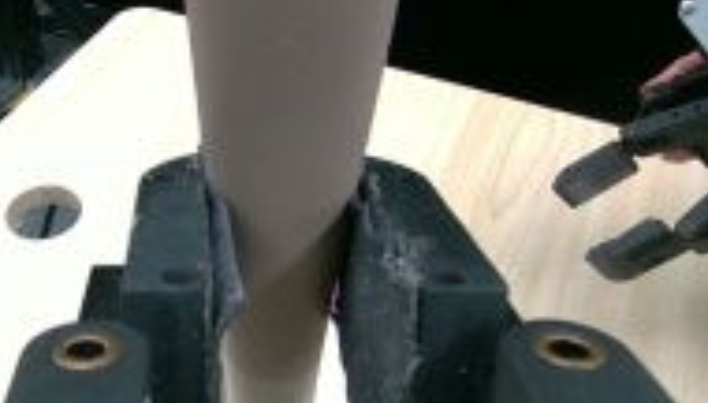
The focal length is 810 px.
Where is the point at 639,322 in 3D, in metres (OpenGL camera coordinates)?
(0.159, -0.069, -0.501)

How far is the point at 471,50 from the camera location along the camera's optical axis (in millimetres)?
1244

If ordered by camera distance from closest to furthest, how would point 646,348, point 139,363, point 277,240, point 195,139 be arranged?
1. point 139,363
2. point 277,240
3. point 646,348
4. point 195,139

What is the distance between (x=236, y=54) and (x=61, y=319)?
0.41 m

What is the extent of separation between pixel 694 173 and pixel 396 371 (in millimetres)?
566

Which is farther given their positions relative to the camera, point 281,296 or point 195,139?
point 195,139

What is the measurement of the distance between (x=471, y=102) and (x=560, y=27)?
61.6 cm

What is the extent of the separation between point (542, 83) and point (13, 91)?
3.459 feet

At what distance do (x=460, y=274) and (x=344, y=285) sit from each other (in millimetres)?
30

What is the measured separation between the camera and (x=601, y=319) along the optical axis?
0.50 metres

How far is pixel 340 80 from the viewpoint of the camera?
0.08 metres

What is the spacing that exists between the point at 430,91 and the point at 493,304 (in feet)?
1.85

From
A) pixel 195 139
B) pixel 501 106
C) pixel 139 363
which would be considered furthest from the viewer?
pixel 501 106

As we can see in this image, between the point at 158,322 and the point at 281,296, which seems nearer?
the point at 158,322

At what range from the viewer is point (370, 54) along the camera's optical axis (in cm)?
8.2

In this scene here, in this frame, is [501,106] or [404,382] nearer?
[404,382]

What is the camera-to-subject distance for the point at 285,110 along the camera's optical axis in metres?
0.08

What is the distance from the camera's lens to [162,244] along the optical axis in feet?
0.27

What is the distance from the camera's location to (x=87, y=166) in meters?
0.54

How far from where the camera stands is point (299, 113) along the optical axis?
0.275 feet

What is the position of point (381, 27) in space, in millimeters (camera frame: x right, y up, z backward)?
(2, 17, -81)

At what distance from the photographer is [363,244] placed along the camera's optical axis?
9.6 centimetres

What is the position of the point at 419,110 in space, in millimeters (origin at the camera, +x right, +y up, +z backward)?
(46, 69, -620)
